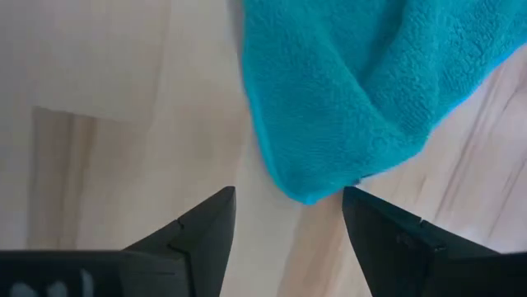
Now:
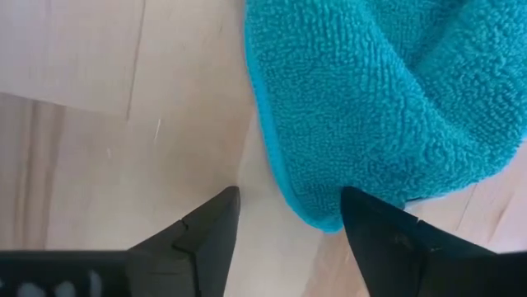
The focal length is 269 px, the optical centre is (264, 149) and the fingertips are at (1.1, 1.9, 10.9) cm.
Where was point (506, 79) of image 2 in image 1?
[419, 91]
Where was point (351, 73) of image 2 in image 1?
[323, 89]
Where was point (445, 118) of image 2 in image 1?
[384, 118]
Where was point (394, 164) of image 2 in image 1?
[352, 152]
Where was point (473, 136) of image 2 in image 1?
[402, 129]
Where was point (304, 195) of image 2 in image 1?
[288, 177]
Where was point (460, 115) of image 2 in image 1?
[394, 115]
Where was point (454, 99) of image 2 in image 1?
[389, 104]
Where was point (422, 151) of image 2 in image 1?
[370, 141]
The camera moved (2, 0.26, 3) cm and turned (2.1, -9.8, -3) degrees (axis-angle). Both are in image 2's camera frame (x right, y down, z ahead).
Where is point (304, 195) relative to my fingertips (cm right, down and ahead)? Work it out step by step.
In image 1: (288, 177)
Lens distortion: small
With the camera's turn undone = (288, 177) rotated by (-2.1, 9.8, 3) degrees = (334, 191)
Disparity in x = 334 - 304 = 30 px
Pixels from centre = 334 - 264 = 70 px
Depth = (focal length * move right - pixels from centre * move ahead) / disparity = (269 * 2 - 70 * 3) / 30 = (538 - 210) / 30 = 328 / 30 = 10.9 cm
Right of the camera = (x - centre x) * depth / focal length = (304 - 264) * 10.9 / 269 = 1.6 cm
Down from the camera = (y - centre y) * depth / focal length = (195 - 149) * 10.9 / 269 = 1.9 cm
From the fingertips = (right, down, depth) - fingertips = (1.6, 1.9, 10.9) - (1.1, 1.9, 10.9) = (0.5, 0.0, 0.0) cm
Between the fingers? yes
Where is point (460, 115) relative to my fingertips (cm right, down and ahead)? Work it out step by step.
In image 1: (394, 115)
Lens distortion: small, but the shift is too small to rely on once the turn is undone
Depth ≈ 10.2 cm
Right of the camera ≈ 7.6 cm
Down from the camera ≈ -1.3 cm
From the fingertips = (right, down, depth) - fingertips = (7.6, -1.3, 10.2) - (1.1, 1.9, 10.9) = (6.5, -3.2, -0.7) cm
Between the fingers? no
